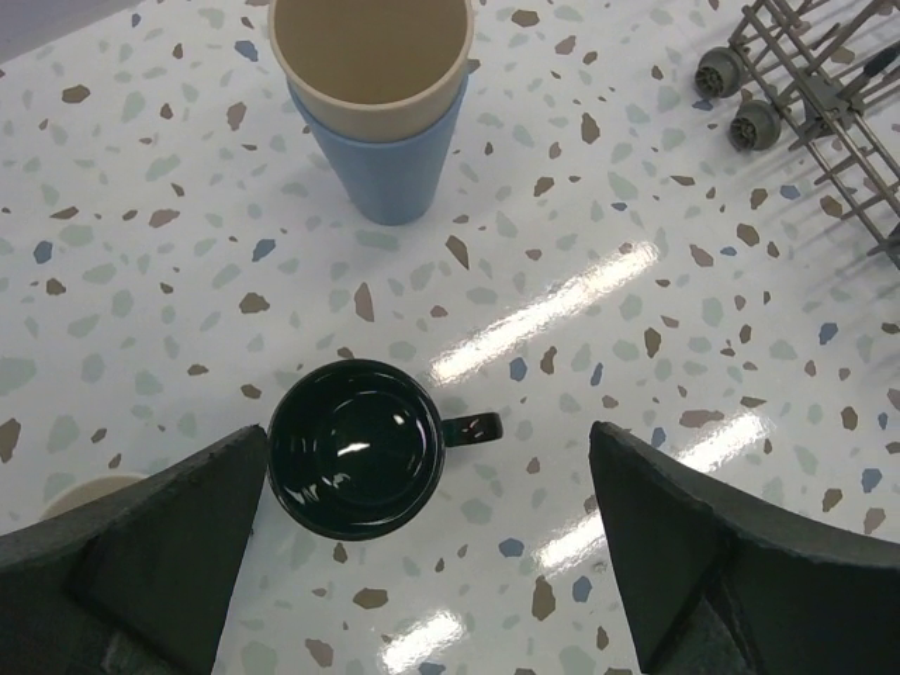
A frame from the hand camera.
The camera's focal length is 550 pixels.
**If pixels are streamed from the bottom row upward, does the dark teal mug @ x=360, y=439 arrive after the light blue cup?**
no

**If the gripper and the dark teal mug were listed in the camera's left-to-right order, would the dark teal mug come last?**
no

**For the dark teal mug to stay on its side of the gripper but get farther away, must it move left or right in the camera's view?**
left

